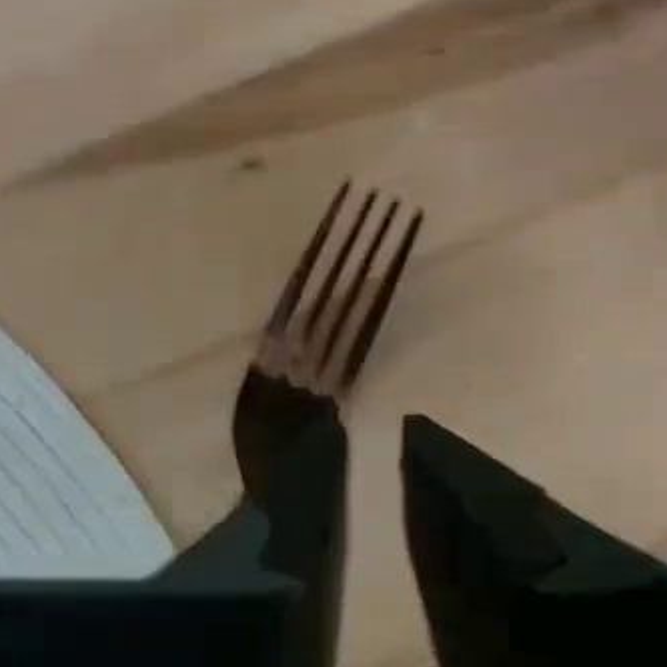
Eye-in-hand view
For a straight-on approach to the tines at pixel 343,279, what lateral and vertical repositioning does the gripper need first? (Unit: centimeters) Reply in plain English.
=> Shift 0.8 centimeters to the left and 1.9 centimeters up.
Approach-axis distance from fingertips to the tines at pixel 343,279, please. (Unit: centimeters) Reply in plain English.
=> Around 3.6 centimeters to go.
